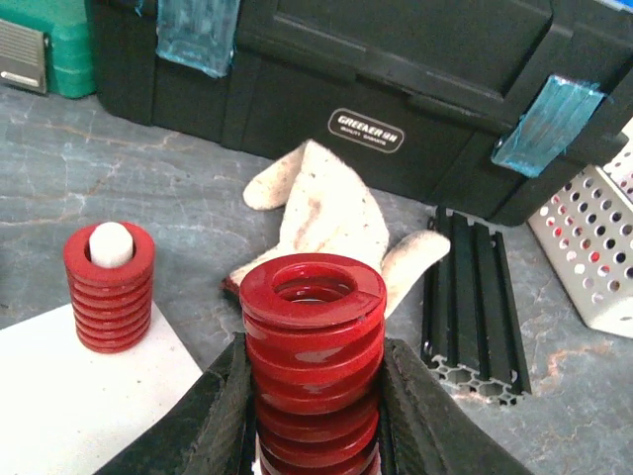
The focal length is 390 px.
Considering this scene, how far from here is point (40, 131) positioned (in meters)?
0.269

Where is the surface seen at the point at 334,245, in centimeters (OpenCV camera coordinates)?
(0.8, 0.3, 23.7)

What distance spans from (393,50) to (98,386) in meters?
0.262

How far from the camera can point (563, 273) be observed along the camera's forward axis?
1.094 feet

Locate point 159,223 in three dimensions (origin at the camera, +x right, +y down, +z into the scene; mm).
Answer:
(-103, -12, 245)

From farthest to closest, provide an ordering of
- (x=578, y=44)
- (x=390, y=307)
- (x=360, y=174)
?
(x=360, y=174), (x=578, y=44), (x=390, y=307)

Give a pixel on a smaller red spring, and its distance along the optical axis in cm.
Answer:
[111,287], 13.9 cm

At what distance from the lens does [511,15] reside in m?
0.253

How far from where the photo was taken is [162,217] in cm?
24.9

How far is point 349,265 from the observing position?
0.094m

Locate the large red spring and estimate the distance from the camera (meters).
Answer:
(312, 336), 0.073 meters

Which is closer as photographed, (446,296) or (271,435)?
(271,435)

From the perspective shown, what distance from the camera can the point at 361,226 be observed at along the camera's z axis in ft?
0.795

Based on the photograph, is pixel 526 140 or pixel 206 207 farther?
pixel 526 140

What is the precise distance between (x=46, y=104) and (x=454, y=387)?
35.1cm

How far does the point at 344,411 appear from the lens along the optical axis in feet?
0.262

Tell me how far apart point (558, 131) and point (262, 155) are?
0.234 metres

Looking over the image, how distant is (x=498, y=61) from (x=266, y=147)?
0.187m

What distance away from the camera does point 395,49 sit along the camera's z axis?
0.267 m
